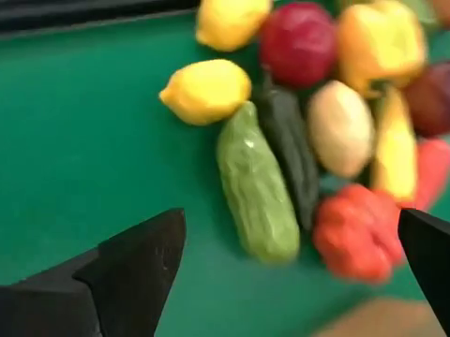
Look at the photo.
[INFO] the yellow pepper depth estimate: 24.8 cm
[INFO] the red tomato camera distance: 23.8 cm
